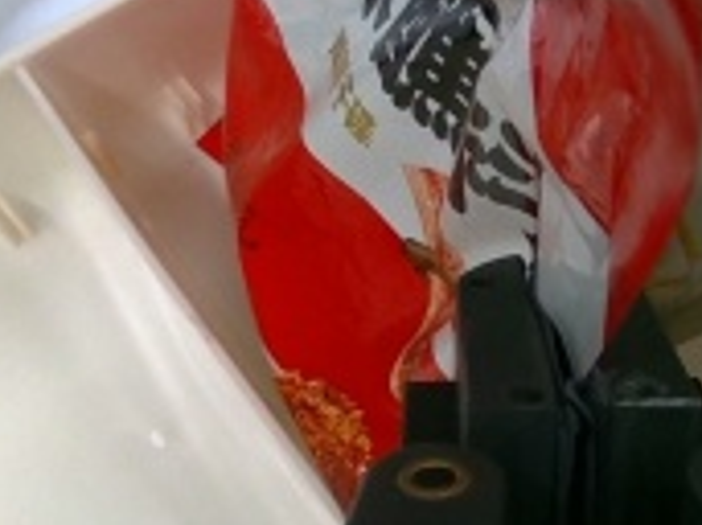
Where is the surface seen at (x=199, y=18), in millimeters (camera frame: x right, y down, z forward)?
(-33, -55, 207)

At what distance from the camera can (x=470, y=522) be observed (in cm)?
6.4

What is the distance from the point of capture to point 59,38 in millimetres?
188

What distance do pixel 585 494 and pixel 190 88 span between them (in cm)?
17.1

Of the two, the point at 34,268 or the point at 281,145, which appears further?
the point at 34,268

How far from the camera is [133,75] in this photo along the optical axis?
0.21 meters

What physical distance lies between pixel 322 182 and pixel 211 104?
0.248ft

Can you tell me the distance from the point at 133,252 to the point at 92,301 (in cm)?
1.5

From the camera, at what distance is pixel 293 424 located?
0.21m

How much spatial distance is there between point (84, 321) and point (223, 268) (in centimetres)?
3.4

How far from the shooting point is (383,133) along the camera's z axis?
13.9 centimetres

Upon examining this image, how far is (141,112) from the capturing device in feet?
0.73

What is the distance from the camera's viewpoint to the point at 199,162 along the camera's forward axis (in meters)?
0.23

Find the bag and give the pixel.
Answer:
[498,88]

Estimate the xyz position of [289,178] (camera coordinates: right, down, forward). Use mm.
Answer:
(-11, -16, 172)

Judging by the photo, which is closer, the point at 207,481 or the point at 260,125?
the point at 260,125

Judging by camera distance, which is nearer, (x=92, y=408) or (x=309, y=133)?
(x=309, y=133)

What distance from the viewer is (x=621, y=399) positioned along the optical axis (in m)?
0.07
